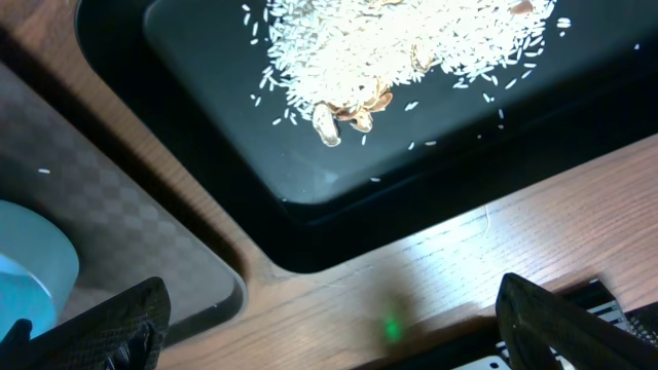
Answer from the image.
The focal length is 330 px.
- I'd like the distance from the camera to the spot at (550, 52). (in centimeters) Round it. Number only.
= 18
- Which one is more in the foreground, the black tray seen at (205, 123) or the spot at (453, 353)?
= black tray seen at (205, 123)
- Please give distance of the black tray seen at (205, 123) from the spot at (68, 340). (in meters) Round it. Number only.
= 0.16
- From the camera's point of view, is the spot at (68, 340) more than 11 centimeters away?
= No.
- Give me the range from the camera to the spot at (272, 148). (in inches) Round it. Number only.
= 8
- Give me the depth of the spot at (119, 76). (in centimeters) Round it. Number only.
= 16
